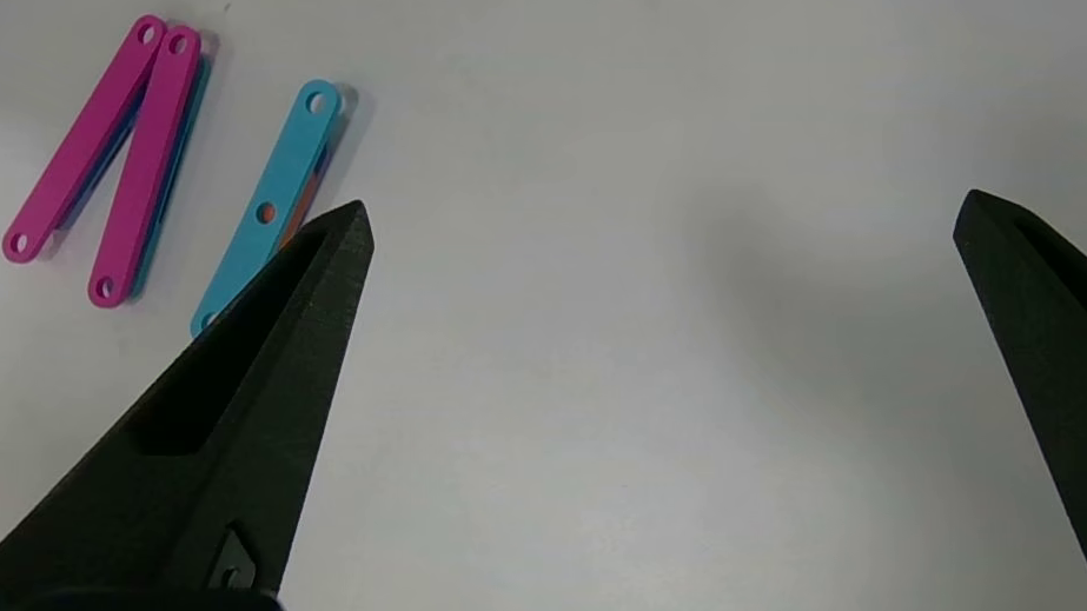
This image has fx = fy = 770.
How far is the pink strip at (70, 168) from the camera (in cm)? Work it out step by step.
Physical size ≈ 12.9 cm
Edge pixels: (14, 261), (161, 20)
Size in the image = √((161 - 14)² + (261 - 20)²) = 282 px
Depth = focal length × physical size / size in the image = 770 × 12.9 / 282 = 35.2 cm
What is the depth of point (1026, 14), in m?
0.260
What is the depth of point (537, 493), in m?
0.273
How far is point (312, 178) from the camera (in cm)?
32.3
